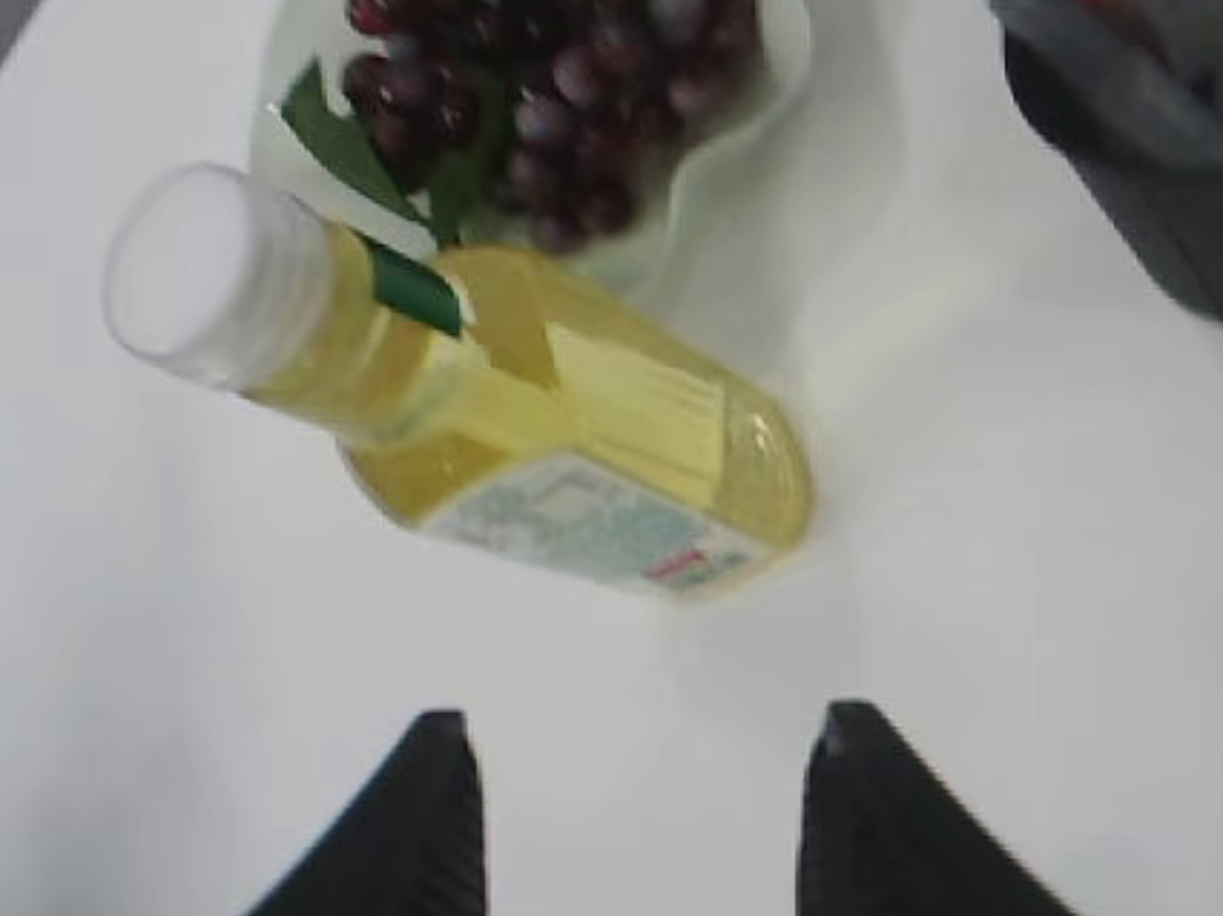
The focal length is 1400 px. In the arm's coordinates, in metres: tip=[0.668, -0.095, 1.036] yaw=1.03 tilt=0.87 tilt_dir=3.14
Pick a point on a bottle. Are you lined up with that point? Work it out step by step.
Bottle: pixel (500, 403)
Where the gripper would land if lowered vertically: (1172, 820)
Gap right in the picture: about -0.103 m
Gap up in the picture: about 0.085 m
Picture right, in the arm's axes = (cos(yaw), sin(yaw)) = (cos(1.03), sin(1.03)) = (0.515, 0.857)
Picture up, in the arm's axes = (-sin(yaw), cos(yaw)) = (-0.857, 0.515)
Move = gap right * picture right + gap up * picture up = -0.103 * (0.515, 0.857) + 0.085 * (-0.857, 0.515) = (-0.126, -0.044) m
Goal = tip + move = (0.668, -0.095) + (-0.126, -0.044) = (0.542, -0.139) m
Length of the move = sqrt((-0.126)^2 + (-0.044)^2) = 0.133 m
Lined up (within 0.02 m)? 0.133 >= 0.02, so no
